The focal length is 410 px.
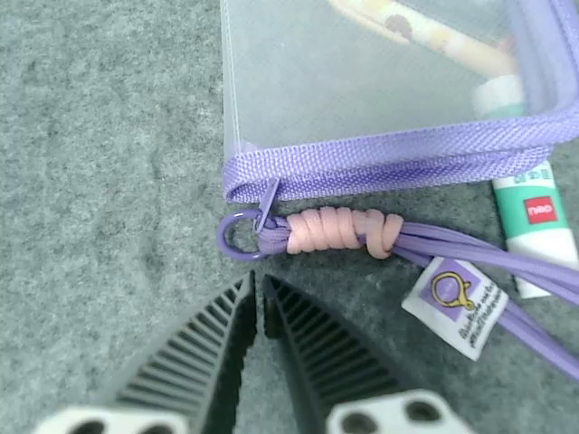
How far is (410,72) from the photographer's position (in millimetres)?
171

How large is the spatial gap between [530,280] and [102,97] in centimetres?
18.2

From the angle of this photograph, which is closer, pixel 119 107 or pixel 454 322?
pixel 454 322

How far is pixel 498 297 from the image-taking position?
5.60 inches

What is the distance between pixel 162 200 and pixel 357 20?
0.373 ft

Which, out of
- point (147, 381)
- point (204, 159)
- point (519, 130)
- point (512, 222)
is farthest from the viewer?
point (204, 159)

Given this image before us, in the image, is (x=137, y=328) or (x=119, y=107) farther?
(x=119, y=107)

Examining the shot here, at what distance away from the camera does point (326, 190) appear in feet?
0.488

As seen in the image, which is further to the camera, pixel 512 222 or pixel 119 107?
pixel 119 107

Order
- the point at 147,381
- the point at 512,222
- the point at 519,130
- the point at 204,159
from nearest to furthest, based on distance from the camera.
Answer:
the point at 147,381, the point at 519,130, the point at 512,222, the point at 204,159

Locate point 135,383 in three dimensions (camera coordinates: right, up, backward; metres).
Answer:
(-0.031, -0.033, -0.082)

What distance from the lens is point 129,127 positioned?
0.172 metres

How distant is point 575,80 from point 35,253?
0.204 m

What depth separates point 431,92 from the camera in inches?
6.63

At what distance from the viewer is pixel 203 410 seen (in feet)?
0.244

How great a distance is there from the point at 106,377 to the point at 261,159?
0.313ft

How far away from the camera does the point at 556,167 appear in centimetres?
15.8

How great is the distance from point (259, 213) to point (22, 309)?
0.097m

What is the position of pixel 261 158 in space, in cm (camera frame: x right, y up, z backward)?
(-0.8, 1.8, -12.5)

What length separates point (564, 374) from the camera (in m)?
0.138

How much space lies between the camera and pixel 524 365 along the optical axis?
13.9cm

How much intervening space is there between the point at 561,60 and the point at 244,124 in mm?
118

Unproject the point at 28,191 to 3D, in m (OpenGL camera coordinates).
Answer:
(-0.106, 0.011, -0.167)
